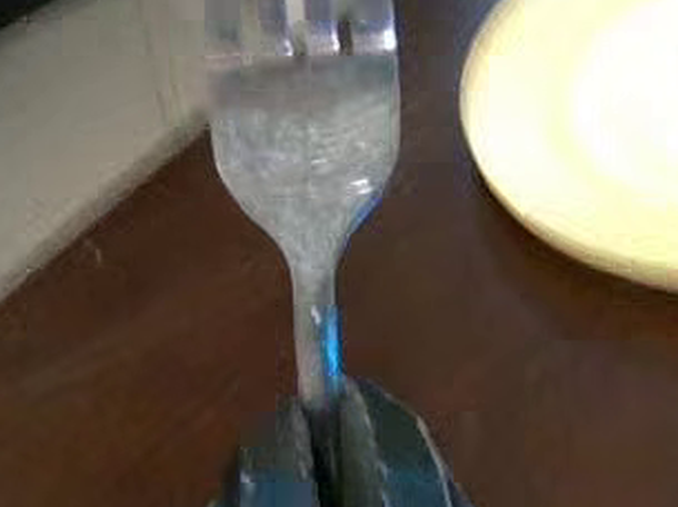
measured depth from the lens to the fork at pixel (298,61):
11.7 centimetres
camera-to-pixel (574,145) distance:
34.7 centimetres
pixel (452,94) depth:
40.8 centimetres
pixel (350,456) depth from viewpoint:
9.0 centimetres
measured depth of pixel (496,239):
33.6 centimetres
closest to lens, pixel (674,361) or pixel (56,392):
pixel (674,361)
